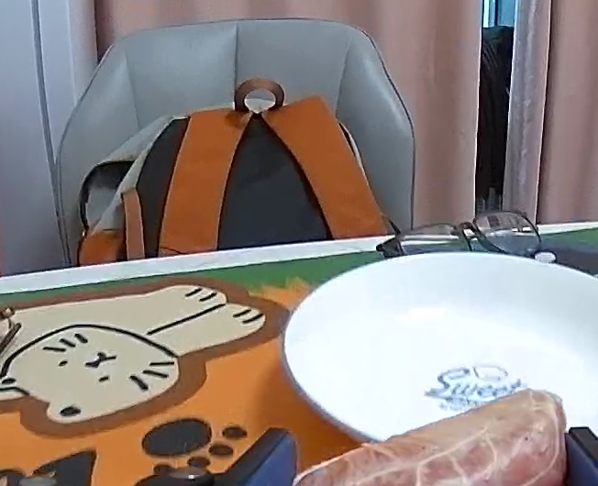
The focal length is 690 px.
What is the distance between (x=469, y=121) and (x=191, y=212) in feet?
3.471

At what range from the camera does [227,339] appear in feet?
1.391

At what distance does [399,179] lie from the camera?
842 millimetres

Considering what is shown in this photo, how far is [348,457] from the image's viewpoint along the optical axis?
0.139 metres

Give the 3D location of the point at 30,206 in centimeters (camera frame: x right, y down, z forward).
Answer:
(-44.4, -6.2, 106.1)

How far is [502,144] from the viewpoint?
1.774m

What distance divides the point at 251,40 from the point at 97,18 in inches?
25.91

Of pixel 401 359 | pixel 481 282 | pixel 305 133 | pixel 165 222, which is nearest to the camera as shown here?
pixel 401 359

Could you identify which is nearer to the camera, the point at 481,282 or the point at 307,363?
the point at 307,363

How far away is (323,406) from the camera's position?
0.934 ft

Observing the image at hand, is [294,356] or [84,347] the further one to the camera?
[84,347]

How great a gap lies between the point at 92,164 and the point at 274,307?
1.586ft

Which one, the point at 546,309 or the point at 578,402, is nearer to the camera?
the point at 578,402

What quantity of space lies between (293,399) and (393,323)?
76mm

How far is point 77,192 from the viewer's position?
2.729ft

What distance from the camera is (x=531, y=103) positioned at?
1636mm

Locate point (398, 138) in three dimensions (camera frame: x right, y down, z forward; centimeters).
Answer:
(12.3, -13.2, 84.4)

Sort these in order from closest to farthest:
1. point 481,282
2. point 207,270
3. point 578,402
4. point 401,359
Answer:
point 578,402 → point 401,359 → point 481,282 → point 207,270

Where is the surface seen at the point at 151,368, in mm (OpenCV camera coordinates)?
(-89, 72, 395)

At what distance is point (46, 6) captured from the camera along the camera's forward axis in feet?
3.252

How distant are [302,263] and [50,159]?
69.2 centimetres

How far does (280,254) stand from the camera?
1.789 feet

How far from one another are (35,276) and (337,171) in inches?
15.12
